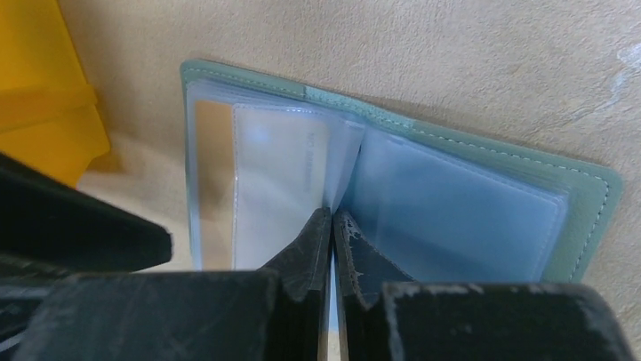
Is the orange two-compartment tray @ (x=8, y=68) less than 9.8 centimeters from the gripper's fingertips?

nope

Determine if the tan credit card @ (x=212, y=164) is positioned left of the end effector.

yep

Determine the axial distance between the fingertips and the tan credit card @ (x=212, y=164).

around 30 millimeters

